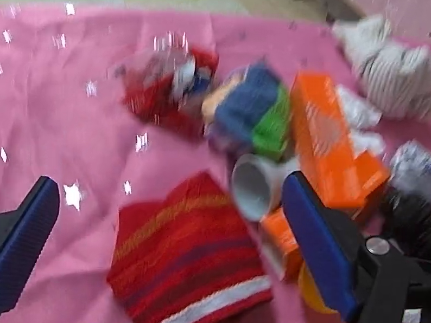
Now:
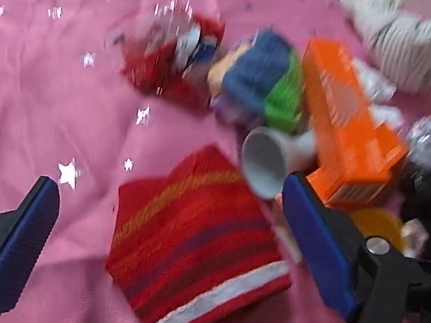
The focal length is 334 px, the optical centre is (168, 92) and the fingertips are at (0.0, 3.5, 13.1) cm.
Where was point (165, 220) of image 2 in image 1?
[160, 239]
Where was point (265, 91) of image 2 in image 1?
[253, 123]
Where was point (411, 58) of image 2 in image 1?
[395, 87]
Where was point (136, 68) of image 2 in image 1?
[135, 98]
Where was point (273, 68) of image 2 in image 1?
[261, 101]
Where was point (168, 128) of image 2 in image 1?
[165, 155]
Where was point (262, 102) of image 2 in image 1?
[250, 133]
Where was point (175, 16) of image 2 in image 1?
[172, 51]
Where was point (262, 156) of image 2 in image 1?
[250, 182]
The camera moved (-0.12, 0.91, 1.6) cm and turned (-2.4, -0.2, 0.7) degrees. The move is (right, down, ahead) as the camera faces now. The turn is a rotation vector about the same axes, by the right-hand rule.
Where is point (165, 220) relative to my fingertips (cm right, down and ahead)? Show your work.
Same point in image 1: (160, 239)
Lens distortion: too large to triangulate
Estimated depth ≈ 12.5 cm
Right of the camera ≈ -0.1 cm
Down from the camera ≈ 5.1 cm
From the fingertips = (right, down, depth) - fingertips = (-0.1, 5.1, 12.5) - (0.0, 3.5, 13.1) = (-0.1, 1.6, -0.6) cm
If I closed now, would that point be between the fingertips? maybe
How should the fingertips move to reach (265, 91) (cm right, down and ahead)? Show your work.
Same point in image 1: (253, 123)
Lens distortion: small
Corrected for the turn = (253, 123) rotated by (2.4, 0.2, -0.7) degrees = (254, 108)
Parallax in y = 108 - 91 = 17 px
Pixels from centre = 108 - 92 = 16 px
Depth = (focal length · move down - pixels from centre · move ahead) / parallax = (334 · 0.91 - 16 · 1.6) / 17 = (303.94 - 25.6) / 17 = 278.34 / 17 = 16.4 cm
Right of the camera = (x - centre x) · depth / focal length = (265 - 168) · 16.4 / 334 = 4.8 cm
Down from the camera = (y - centre y) · depth / focal length = (91 - 92) · 16.4 / 334 = 0.0 cm
From the fingertips = (right, down, depth) - fingertips = (4.8, 0.0, 16.4) - (0.0, 3.5, 13.1) = (4.8, -3.5, 3.3) cm
If I closed now, would that point be between the fingertips? no
